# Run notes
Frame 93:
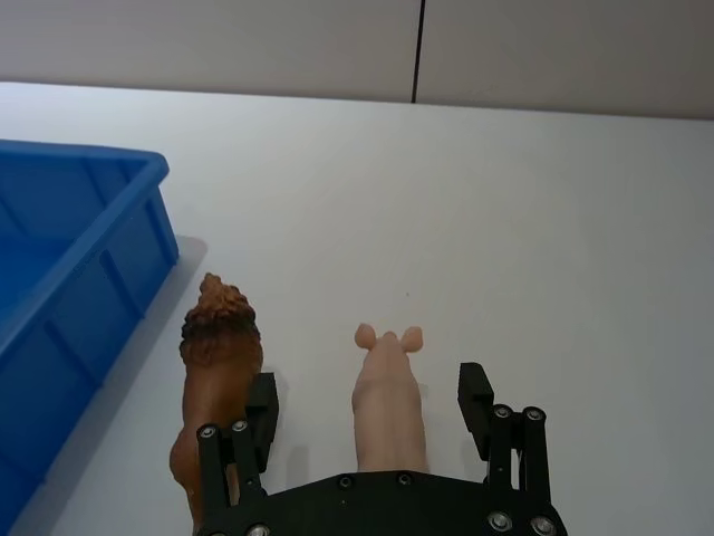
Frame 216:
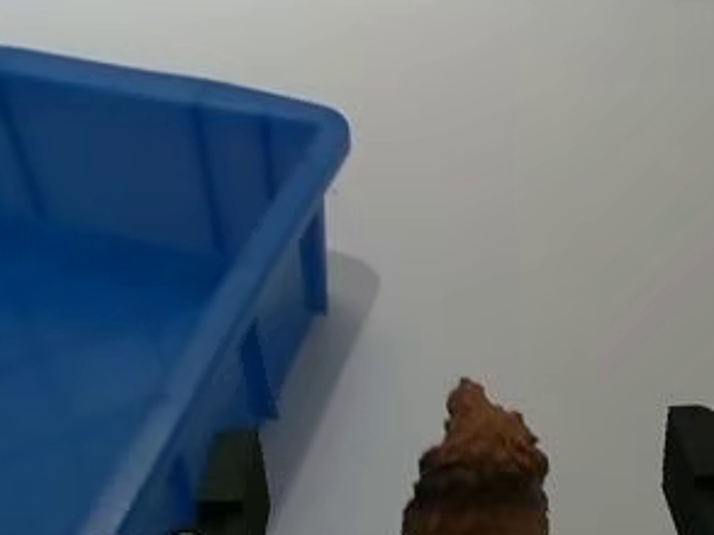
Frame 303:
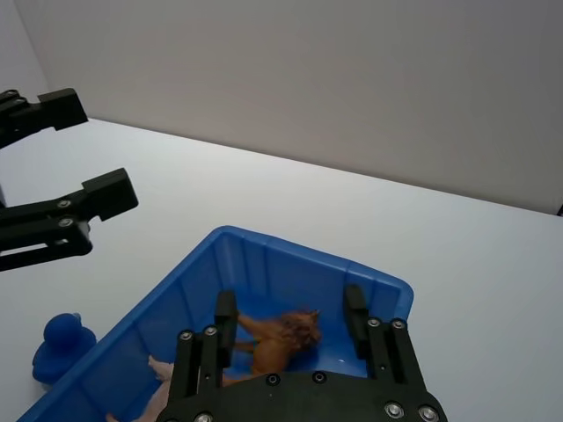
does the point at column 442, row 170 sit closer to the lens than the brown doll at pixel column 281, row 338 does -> No
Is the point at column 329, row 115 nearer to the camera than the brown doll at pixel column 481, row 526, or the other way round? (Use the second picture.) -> Measured from the camera, the closer of the brown doll at pixel column 481, row 526 and the point at column 329, row 115 is the brown doll at pixel column 481, row 526.
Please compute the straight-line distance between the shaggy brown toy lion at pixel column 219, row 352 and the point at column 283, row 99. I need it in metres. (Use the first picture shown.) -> Measured in 3D, the distance from the shaggy brown toy lion at pixel column 219, row 352 to the point at column 283, row 99 is 0.369 m.
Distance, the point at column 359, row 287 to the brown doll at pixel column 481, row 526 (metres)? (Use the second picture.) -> The straight-line distance between the point at column 359, row 287 and the brown doll at pixel column 481, row 526 is 0.147 m.
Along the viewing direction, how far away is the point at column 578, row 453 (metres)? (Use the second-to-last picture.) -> The distance between the lens and the point at column 578, row 453 is 0.298 m.
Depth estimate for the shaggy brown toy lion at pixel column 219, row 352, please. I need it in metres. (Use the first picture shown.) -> The shaggy brown toy lion at pixel column 219, row 352 is at a depth of 0.177 m.
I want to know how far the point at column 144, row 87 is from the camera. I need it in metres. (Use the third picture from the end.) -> The depth of the point at column 144, row 87 is 0.507 m.
